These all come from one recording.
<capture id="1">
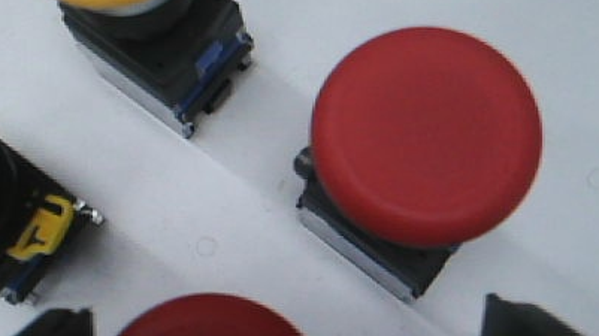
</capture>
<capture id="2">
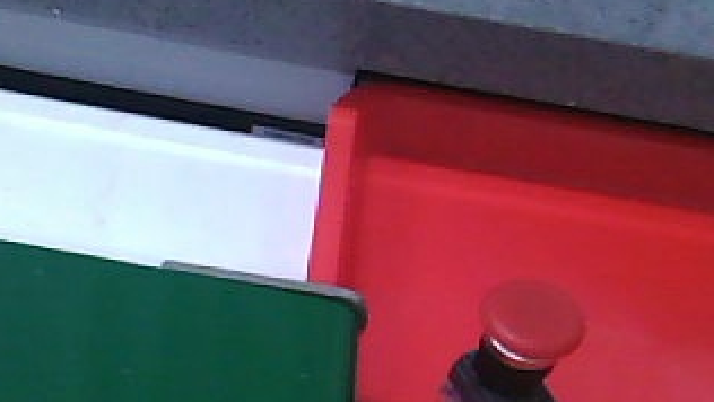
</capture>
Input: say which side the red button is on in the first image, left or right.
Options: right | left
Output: right
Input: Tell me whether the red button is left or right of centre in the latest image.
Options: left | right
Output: right
